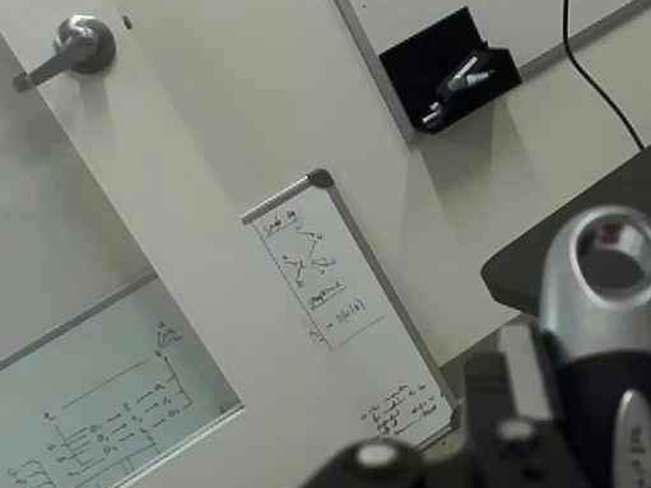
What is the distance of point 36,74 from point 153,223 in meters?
0.280

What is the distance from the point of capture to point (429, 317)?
1812mm

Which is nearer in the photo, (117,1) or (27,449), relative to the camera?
(117,1)

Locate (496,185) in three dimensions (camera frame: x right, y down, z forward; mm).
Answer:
(328, -113, 1772)

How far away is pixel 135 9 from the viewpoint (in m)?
1.546

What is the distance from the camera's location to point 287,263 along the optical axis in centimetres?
169.5

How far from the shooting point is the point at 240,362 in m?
1.622

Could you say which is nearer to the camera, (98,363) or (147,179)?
(147,179)

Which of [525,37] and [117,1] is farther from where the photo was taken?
[525,37]

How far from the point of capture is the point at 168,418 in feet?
5.748

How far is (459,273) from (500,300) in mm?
1317

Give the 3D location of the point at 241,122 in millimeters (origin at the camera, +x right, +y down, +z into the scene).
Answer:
(-138, -205, 1631)

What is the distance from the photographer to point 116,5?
1420 mm

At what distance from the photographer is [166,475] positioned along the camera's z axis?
165.2cm

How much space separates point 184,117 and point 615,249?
148.3cm

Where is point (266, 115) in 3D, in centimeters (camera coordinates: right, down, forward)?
(-9.6, -21.9, 163.7)

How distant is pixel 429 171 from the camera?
1735mm

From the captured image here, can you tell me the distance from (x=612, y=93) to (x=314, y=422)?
2.788 ft

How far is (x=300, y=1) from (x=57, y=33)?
402 millimetres

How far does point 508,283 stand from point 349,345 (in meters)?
1.282

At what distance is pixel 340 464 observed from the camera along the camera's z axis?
4.61 inches
